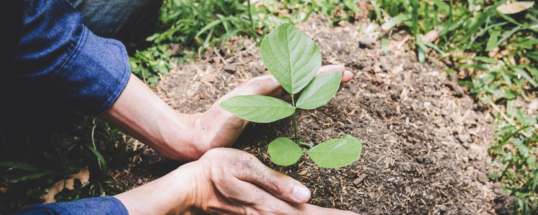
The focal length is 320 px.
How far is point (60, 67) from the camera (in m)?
0.314
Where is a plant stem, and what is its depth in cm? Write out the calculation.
Position in the image: (295, 128)
Edge pixels: (292, 93), (298, 170)
Span in the image = √((298 - 292)² + (170 - 93)²) = 77 px
Actual span ≈ 7.0 cm
Depth = focal length × actual span / span in the image = 320 × 7.0 / 77 = 29.1 cm
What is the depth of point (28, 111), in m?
0.412
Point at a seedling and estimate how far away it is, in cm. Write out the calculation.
Position in the image: (293, 80)
Edge pixels: (272, 32), (319, 166)
Span in the image = √((319 - 272)² + (166 - 32)²) = 142 px
Actual span ≈ 12.5 cm
Depth = focal length × actual span / span in the image = 320 × 12.5 / 142 = 28.2 cm
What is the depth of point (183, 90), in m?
0.421
